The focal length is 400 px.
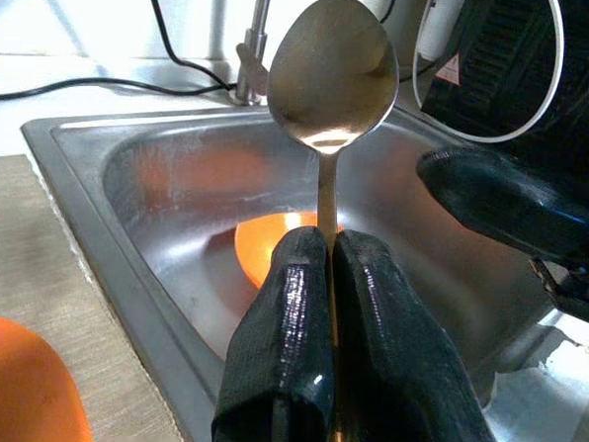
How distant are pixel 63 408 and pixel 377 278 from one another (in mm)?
157

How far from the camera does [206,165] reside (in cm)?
49.0

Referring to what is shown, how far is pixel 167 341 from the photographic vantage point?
21.6 cm

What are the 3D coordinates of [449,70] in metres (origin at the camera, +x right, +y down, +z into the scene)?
(0.244, -0.237, 0.629)

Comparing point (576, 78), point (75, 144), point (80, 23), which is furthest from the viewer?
point (576, 78)

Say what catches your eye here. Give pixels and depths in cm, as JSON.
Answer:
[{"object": "shiny metal spoon", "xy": [332, 77], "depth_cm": 13.2}]

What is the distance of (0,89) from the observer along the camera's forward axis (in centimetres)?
38.9

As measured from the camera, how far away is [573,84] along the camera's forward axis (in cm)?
50.5

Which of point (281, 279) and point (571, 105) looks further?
point (571, 105)

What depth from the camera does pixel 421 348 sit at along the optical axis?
61 mm

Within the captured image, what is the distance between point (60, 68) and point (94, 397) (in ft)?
1.242

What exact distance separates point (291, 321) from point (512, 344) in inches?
11.02

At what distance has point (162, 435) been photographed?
6.93 inches

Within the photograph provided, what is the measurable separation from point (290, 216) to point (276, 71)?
430mm

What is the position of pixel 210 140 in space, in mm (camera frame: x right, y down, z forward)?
(-100, -95, 477)

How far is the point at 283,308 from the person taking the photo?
0.219ft

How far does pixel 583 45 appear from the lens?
0.474 m

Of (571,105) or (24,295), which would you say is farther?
(571,105)
